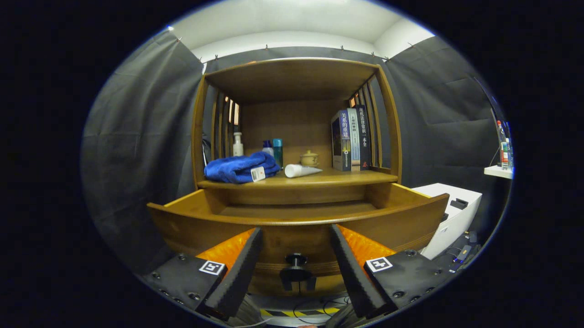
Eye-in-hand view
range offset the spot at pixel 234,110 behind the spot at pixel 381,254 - 20.0 in
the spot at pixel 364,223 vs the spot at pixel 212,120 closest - the spot at pixel 364,223
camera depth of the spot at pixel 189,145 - 38.5 in
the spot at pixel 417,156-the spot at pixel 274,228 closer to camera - the spot at pixel 274,228
